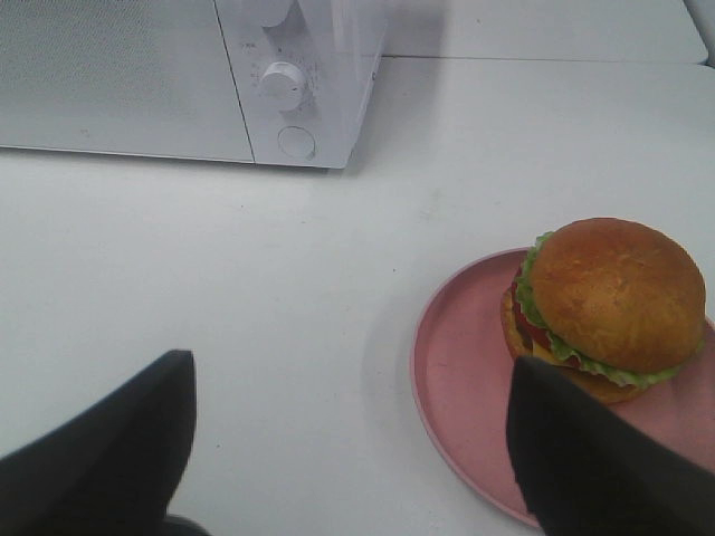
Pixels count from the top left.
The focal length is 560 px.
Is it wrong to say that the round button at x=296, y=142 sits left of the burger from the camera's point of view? no
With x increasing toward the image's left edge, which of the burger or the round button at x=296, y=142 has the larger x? the round button
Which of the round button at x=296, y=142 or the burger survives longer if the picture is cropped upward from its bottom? the round button
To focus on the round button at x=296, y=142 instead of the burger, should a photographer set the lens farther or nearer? farther
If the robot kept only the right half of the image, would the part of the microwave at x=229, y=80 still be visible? no
